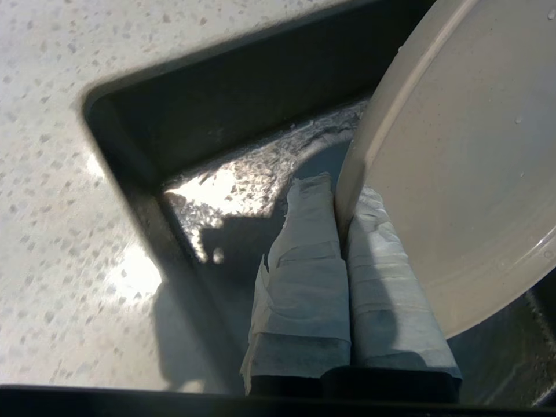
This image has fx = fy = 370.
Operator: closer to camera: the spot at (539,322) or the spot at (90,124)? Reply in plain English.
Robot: The spot at (90,124) is closer to the camera.
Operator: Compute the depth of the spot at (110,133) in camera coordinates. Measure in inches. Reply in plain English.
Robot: The spot at (110,133) sits about 9.0 inches away.
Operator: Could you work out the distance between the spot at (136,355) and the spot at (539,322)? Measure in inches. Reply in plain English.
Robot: 21.3 inches or so.
